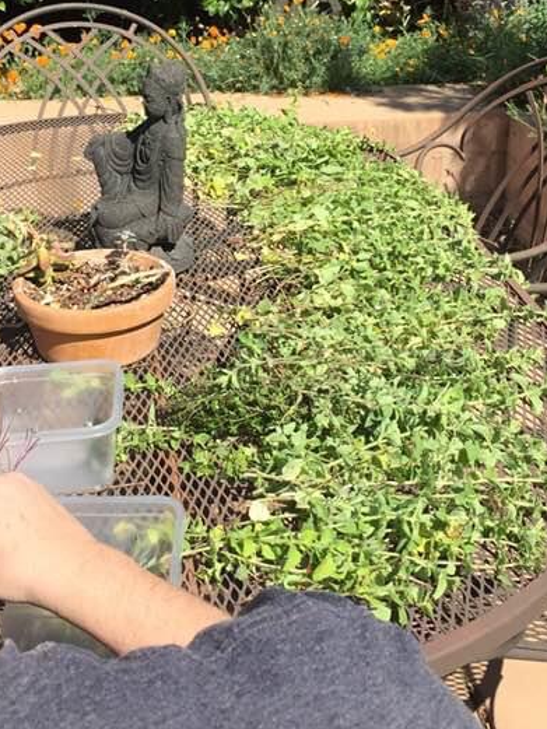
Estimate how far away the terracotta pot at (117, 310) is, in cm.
187.3
